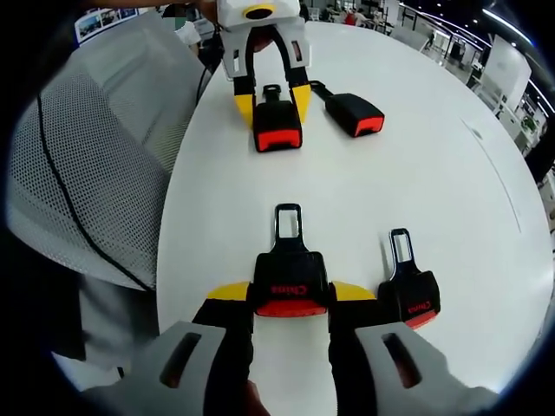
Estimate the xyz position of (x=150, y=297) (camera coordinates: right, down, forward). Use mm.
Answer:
(-135, 92, 136)

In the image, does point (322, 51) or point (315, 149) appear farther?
point (322, 51)

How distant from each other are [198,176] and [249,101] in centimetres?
10.2

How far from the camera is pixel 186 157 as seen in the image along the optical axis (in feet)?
0.67

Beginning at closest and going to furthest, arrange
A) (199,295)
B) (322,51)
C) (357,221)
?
(199,295), (357,221), (322,51)

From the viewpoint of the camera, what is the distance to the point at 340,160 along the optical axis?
0.19 meters

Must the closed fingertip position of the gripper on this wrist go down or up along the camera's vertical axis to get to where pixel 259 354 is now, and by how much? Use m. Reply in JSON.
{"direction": "down", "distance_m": 0.052}

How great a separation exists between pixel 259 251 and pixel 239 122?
0.18 metres

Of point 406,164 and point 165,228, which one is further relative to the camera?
point 406,164

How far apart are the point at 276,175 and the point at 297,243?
0.08 meters

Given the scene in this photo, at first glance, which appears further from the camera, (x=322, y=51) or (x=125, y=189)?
(x=322, y=51)

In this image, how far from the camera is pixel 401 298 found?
10.3cm

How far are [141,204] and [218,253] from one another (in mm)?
111

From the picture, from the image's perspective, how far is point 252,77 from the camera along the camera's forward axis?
0.538 ft

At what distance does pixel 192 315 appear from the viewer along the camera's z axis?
123mm

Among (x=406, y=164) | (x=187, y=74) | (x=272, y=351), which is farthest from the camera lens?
(x=187, y=74)

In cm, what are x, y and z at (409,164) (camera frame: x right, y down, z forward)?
(16.3, -5.6, 19.1)

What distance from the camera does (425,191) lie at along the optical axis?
17.2 cm

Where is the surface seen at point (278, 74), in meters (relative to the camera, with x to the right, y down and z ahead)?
(-0.008, -0.276, 0.307)

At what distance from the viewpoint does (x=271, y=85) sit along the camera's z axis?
0.830 ft

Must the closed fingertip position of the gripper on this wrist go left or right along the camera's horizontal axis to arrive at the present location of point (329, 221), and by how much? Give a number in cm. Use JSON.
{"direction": "right", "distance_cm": 3.7}

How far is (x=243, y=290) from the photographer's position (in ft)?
0.32

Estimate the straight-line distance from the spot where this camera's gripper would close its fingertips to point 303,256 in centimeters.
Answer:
3.0

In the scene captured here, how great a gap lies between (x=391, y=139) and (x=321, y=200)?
0.15 metres

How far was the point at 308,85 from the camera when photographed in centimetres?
17.8

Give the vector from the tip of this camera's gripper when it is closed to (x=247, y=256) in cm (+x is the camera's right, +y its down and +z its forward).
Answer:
(-3.3, -2.1, 2.2)

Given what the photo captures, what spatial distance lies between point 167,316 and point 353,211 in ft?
0.65
